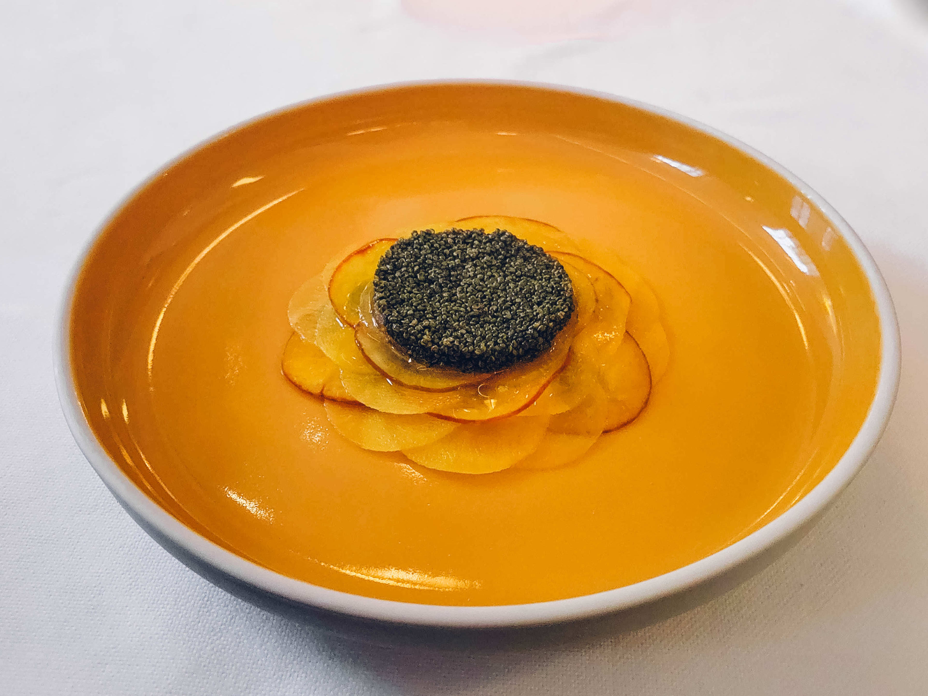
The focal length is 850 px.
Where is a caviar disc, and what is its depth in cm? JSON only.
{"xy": [470, 298], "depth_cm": 21.0}
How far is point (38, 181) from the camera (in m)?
0.294
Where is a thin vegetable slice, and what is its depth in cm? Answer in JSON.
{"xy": [482, 445], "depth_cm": 19.6}
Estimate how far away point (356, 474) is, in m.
0.193
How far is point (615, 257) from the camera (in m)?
0.236
